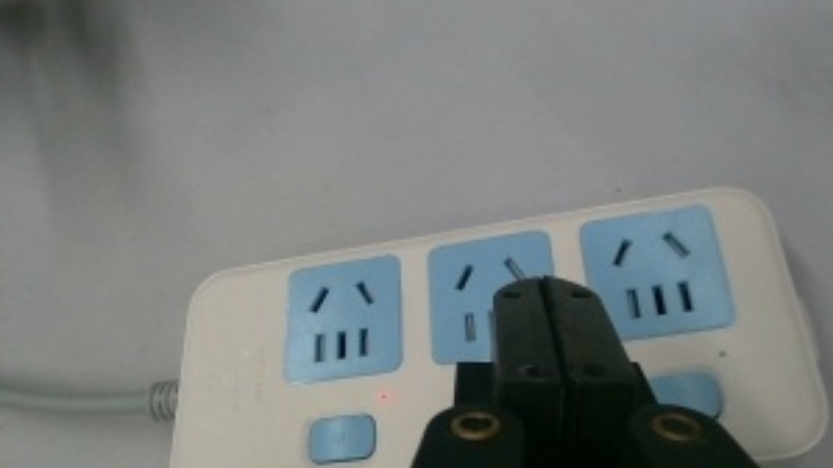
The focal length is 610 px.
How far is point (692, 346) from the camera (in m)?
0.145
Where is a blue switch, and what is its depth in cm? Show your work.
Pixel: (341, 438)
Edges: (342, 416), (342, 461)
Apparent size = 461 - 416 = 45 px
Actual size ≈ 1.1 cm
Distance = focal length * actual size / apparent size = 610 * 1.1 / 45 = 14.9 cm
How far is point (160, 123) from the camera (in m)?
0.257
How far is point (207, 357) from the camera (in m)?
0.173
